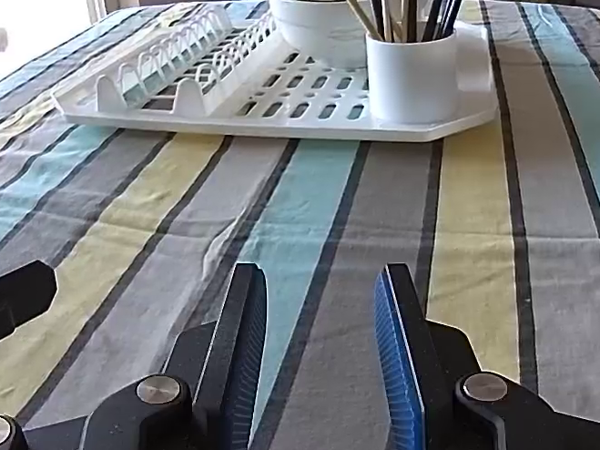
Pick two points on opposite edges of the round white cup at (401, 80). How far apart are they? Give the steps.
Actual size ~ 6.2 cm
Endpoints: (369, 82), (457, 78)
Size in the image = sqrt((457 - 369)**2 + (82 - 78)**2) = 88 px
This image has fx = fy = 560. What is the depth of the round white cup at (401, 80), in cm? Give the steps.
Depth = focal length * actual size / size in the image = 560 * 6.2 / 88 = 39.5 cm
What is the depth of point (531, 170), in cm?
34.7
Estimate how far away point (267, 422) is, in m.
0.20
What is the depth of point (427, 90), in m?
0.38
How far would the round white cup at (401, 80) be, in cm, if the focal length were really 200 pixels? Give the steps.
Depth = focal length * actual size / size in the image = 200 * 6.2 / 88 = 14.1 cm
